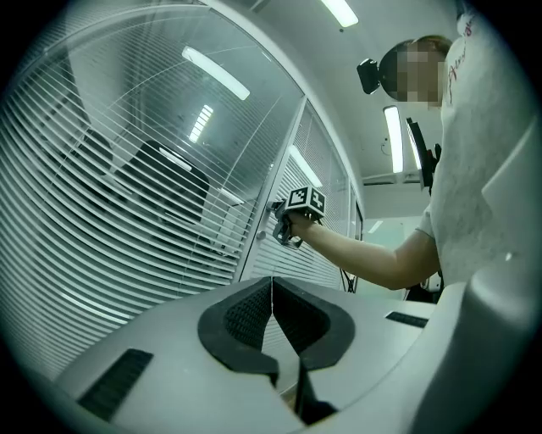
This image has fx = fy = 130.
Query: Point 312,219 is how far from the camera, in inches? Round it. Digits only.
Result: 13
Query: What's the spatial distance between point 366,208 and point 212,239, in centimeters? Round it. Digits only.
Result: 290
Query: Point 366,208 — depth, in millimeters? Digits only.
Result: 2295
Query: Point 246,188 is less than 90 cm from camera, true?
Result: yes
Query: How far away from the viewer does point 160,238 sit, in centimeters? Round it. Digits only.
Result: 26
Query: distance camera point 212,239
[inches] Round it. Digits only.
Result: 14
